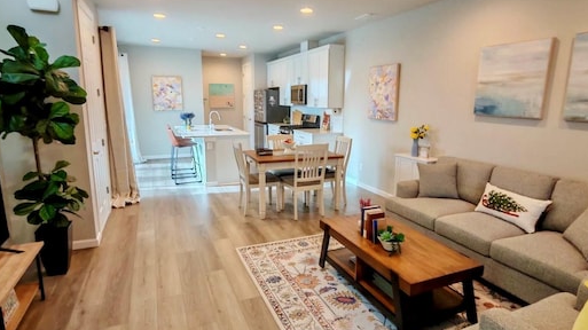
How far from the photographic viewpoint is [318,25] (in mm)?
5148

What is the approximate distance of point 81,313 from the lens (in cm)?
234

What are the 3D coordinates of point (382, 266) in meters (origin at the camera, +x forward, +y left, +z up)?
(2.11, -0.55, -0.63)

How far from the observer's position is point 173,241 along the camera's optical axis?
350 cm

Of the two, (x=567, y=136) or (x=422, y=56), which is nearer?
(x=567, y=136)

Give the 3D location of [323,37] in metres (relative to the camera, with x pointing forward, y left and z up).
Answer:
(6.12, -0.54, 2.32)

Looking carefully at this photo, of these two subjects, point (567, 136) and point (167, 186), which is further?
point (167, 186)

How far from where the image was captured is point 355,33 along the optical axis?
5.37m

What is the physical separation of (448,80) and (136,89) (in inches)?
258

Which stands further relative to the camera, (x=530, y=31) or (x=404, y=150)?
(x=404, y=150)

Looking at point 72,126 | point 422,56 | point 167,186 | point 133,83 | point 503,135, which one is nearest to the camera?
point 72,126

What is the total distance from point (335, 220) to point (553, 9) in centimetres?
255

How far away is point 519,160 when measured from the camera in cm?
316

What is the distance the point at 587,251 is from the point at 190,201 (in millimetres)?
4257

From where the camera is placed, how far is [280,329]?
2177 millimetres

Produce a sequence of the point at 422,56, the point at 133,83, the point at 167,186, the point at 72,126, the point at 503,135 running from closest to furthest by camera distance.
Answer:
1. the point at 72,126
2. the point at 503,135
3. the point at 422,56
4. the point at 167,186
5. the point at 133,83

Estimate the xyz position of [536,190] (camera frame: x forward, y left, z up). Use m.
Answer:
(2.76, -2.00, -0.21)

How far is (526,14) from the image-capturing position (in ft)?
9.83

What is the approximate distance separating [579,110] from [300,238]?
265 cm

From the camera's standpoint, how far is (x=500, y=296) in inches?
98.8

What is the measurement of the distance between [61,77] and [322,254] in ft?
8.00

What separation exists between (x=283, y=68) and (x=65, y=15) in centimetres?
485

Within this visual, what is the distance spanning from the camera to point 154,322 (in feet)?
7.39
